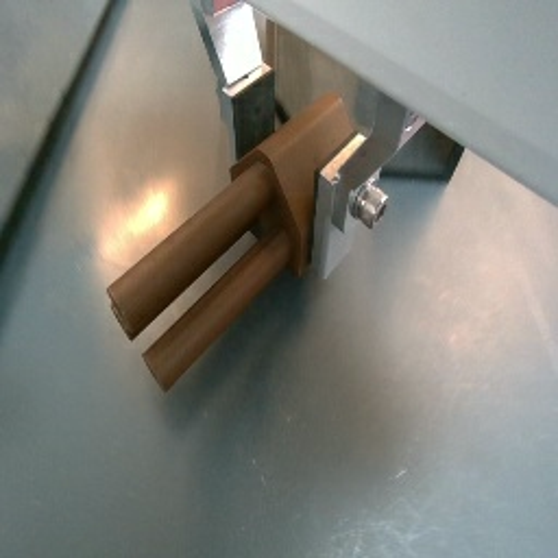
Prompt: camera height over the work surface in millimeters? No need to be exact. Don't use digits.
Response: one hundred thirty millimetres

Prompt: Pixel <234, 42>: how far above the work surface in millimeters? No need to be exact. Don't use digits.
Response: sixty millimetres

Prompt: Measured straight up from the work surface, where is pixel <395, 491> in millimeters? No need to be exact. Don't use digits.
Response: zero millimetres

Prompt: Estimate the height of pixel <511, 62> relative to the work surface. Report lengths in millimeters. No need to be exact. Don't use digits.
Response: one hundred one millimetres

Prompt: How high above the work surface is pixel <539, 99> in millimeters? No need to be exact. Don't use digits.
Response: ninety-nine millimetres

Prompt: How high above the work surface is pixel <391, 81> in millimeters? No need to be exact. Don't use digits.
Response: ninety millimetres

